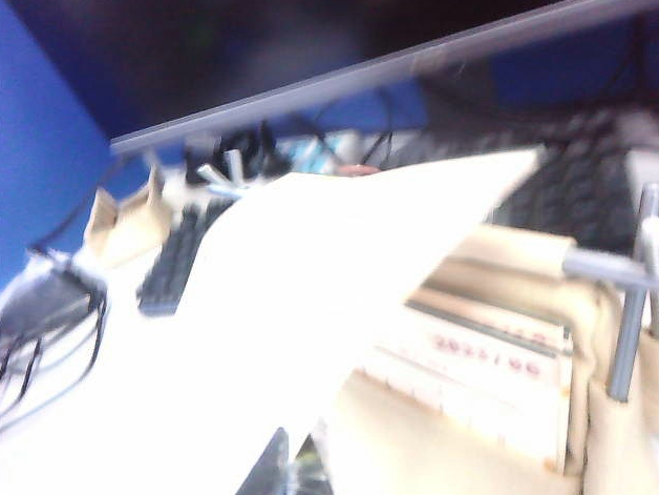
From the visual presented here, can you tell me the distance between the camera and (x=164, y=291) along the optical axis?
470mm

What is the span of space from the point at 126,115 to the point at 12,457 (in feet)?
1.035

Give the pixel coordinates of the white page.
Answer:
[311, 268]

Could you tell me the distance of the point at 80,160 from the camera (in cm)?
66.8

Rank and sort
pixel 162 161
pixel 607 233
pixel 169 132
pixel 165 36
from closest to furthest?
pixel 607 233
pixel 165 36
pixel 169 132
pixel 162 161

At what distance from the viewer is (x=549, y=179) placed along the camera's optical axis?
333 millimetres

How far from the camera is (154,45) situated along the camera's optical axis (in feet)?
1.268

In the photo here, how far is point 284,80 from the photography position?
1.237 feet

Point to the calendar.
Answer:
(488, 358)

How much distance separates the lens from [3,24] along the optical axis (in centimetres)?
57.6

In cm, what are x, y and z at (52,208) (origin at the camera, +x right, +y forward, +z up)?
(-36.4, 63.8, 5.1)

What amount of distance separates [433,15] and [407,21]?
1.8cm

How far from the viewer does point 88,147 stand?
2.225ft

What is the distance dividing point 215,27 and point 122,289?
12.86 inches

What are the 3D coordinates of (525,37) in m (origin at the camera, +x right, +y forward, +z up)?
(0.126, 0.307, 0.135)

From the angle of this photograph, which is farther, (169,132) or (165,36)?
(169,132)

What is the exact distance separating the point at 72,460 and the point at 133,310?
0.546ft

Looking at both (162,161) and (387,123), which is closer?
(387,123)

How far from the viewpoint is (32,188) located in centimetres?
61.5
